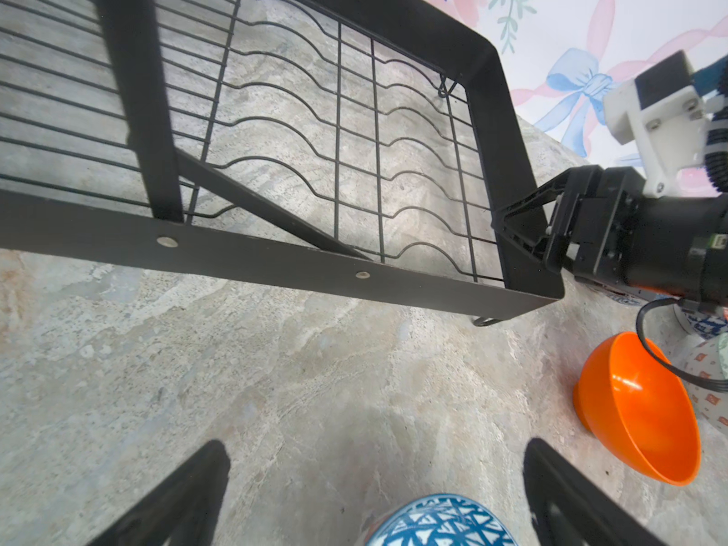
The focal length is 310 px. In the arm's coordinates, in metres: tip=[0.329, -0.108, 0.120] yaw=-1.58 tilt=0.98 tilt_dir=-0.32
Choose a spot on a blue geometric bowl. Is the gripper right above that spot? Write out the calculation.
Blue geometric bowl: pixel (438, 524)
Where the gripper would land: (297, 449)
Error right in the image ≈ 0.062 m
Error up in the image ≈ -0.031 m
Image right, in the arm's axes = (cos(yaw), sin(yaw)) = (cos(-1.58), sin(-1.58)) = (-0.009, -1.000)
Image up, in the arm's axes = (-sin(yaw), cos(yaw)) = (1.000, -0.009)
Move = error right × image right + error up × image up = 0.062 × (-0.009, -1.000) + (-0.031) × (1.000, -0.009) = (-0.032, -0.062) m
Target = tip + move = (0.329, -0.108) + (-0.032, -0.062) = (0.297, -0.170) m
Length of the move = √((-0.032)² + (-0.062)²) = 0.070 m
Lined up (within 0.02 m)? 0.070 ≥ 0.02, so no
